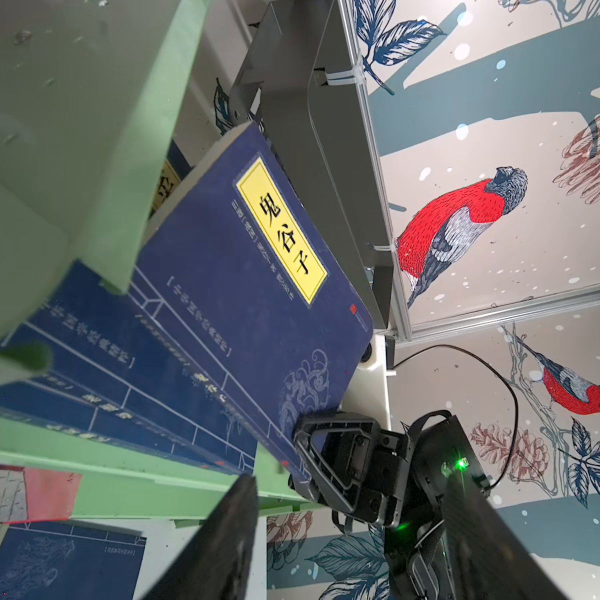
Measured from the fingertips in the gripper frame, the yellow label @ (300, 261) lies 31 millimetres to the left, 11 millimetres up and 132 millimetres forward.
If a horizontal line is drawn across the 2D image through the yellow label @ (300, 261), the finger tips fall below it.
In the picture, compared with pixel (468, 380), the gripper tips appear lower.
